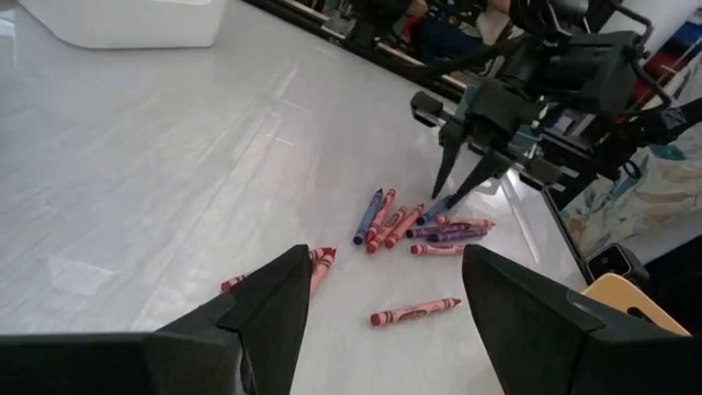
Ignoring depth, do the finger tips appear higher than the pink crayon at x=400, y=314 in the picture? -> Yes.
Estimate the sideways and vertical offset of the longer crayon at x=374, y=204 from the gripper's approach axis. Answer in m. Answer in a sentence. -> To center the longer crayon at x=374, y=204 on the tool axis, the gripper moves 0.010 meters right and 0.072 meters down.
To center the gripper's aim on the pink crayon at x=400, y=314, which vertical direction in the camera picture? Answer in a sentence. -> For pointing at the pink crayon at x=400, y=314, the required shift in the wrist image is down.
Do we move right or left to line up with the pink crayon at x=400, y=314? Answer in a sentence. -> Relative to the end effector, the pink crayon at x=400, y=314 falls on the right.
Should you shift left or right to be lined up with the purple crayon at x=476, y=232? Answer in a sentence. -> The lateral correction needed for the purple crayon at x=476, y=232 is to the right.
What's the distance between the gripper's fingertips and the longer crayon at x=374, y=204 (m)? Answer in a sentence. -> Distance from the claw tips to the longer crayon at x=374, y=204 is estimated at 0.254 meters.
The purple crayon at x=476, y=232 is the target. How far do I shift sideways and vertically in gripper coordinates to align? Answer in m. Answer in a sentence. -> The in-plane displacement from the gripper axis to the purple crayon at x=476, y=232 amounts to 0.130 meters right and 0.118 meters down.
